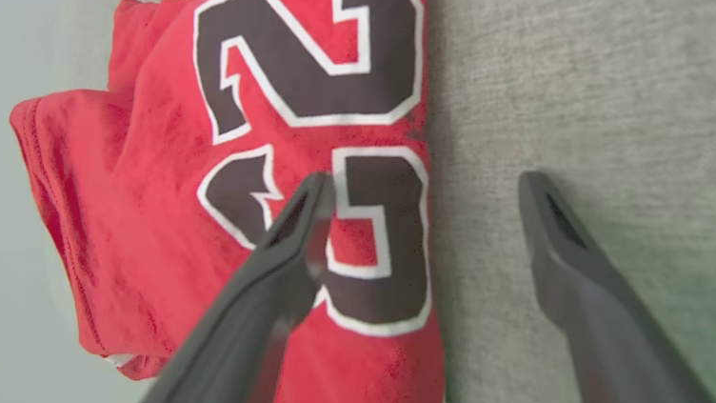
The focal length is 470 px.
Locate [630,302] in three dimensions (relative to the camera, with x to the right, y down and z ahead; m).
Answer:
(0.042, 0.016, 0.068)

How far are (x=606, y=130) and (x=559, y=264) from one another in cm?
3.1

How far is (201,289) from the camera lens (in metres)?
0.173

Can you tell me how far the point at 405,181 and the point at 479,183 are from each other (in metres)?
0.018

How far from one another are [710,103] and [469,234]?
0.196ft

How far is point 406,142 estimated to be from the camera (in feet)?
0.368

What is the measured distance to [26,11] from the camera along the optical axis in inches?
33.99

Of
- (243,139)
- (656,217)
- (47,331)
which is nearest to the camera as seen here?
(656,217)

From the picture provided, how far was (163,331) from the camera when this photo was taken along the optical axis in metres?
0.211

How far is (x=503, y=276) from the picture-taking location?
0.109 m

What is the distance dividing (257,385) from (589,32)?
87 mm

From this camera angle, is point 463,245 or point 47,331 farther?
point 47,331

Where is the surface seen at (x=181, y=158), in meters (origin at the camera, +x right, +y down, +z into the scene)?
(-0.060, -0.015, 0.167)

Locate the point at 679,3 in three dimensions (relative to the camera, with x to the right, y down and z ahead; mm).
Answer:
(58, -36, 74)

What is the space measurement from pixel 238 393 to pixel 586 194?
72 mm

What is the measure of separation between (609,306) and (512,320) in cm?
4.3

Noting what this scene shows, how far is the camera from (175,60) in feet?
0.552

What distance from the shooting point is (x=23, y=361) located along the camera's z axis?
0.856 metres

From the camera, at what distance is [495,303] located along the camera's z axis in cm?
11.2

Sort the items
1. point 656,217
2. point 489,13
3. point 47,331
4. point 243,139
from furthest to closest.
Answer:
point 47,331, point 243,139, point 489,13, point 656,217

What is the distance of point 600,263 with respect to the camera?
0.246 ft

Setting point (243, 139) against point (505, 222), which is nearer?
point (505, 222)
